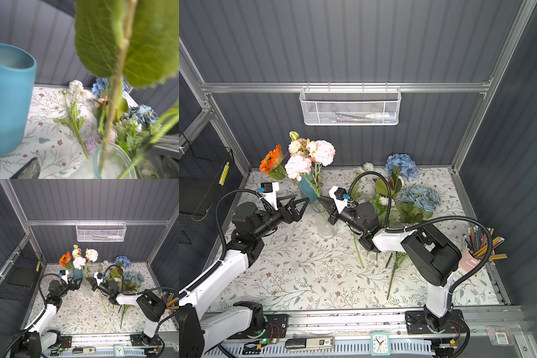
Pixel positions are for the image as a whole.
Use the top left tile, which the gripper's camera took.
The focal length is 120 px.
[request] Q: how far are the fingertips from the empty blue vase near (2, 101)? Reply in plain English.
[reply] About 7.5 in.
